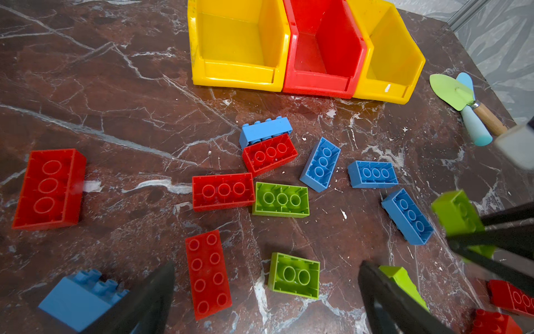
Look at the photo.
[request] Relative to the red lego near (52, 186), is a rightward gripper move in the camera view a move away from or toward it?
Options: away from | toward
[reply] away from
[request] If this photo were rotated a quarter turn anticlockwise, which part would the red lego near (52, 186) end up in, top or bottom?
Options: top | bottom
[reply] bottom
